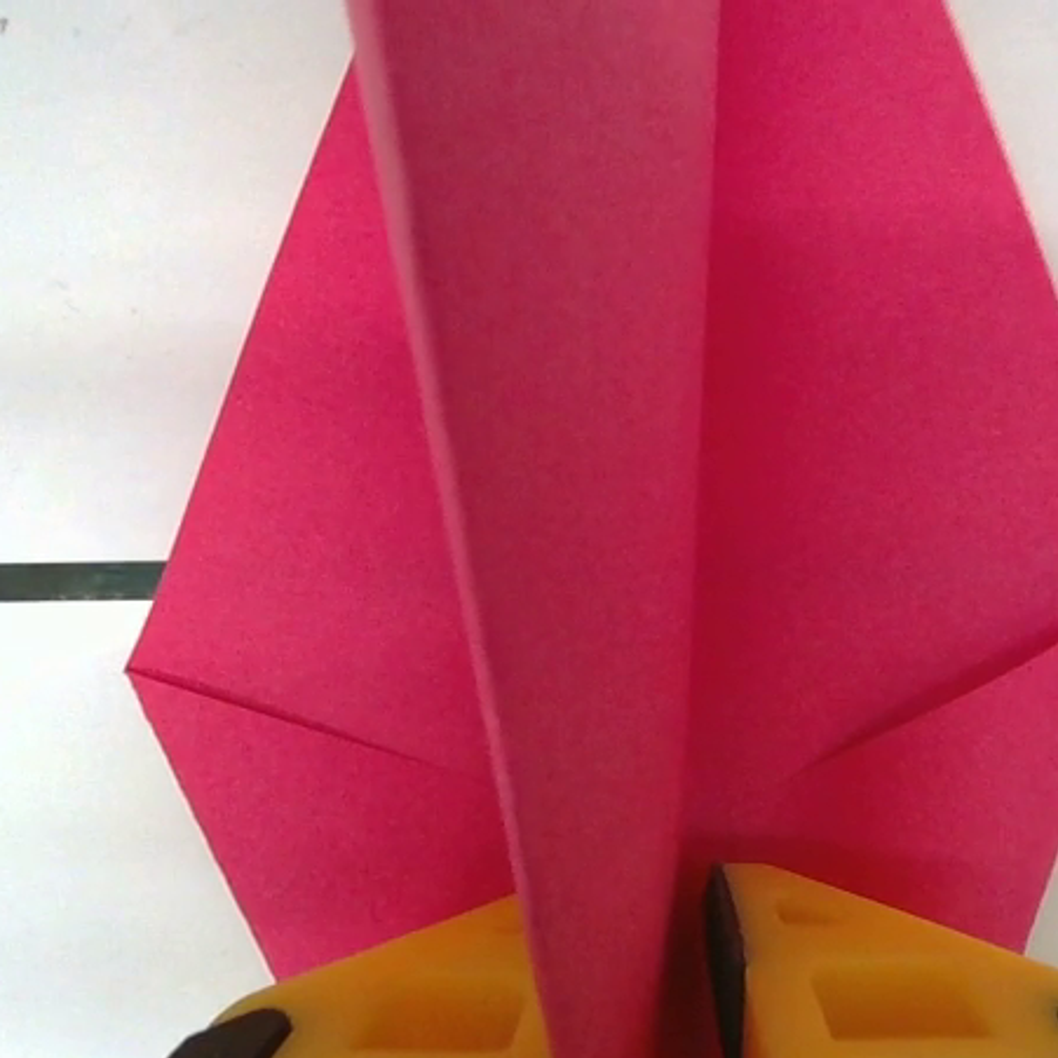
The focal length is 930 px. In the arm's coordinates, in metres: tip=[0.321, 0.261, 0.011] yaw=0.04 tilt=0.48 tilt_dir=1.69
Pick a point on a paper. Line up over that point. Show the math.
Paper: at (714, 538)
Spot straight below the gripper: (669, 914)
Gap right in the image ≈ 0.005 m
Gap up in the image ≈ 0.038 m
Image right, in the arm's axes = (cos(yaw), sin(yaw)) = (cos(0.04), sin(0.04)) = (0.999, 0.040)
Image up, in the arm's axes = (-sin(yaw), cos(yaw)) = (-0.040, 0.999)
Move = gap right × image right + gap up × image up = 0.005 × (0.999, 0.040) + 0.038 × (-0.040, 0.999) = (0.003, 0.038) m
Goal = tip + move = (0.321, 0.261) + (0.003, 0.038) = (0.324, 0.299) m
Length of the move = √(0.003² + 0.038²) = 0.038 m
Lined up before the move (within 0.02 m)? 0.038 ≥ 0.02, so no
